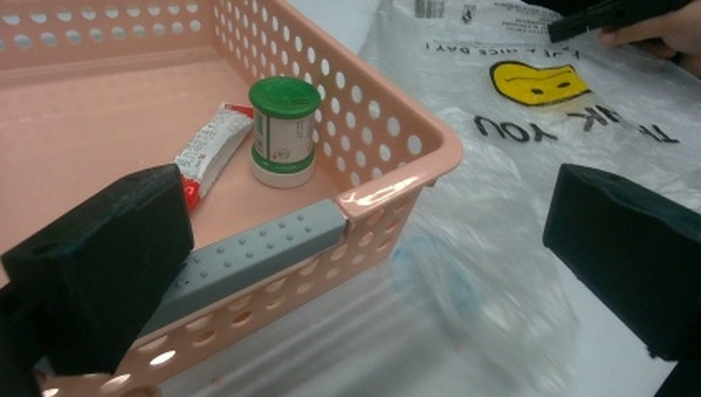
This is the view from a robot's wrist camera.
longest extent of the green-capped jar: 64mm
the green-capped jar grip opening: 31mm
depth reading for the pink basket: 285mm
straight-line distance the pink basket at x=123, y=70 to the green-capped jar at x=285, y=98: 177mm
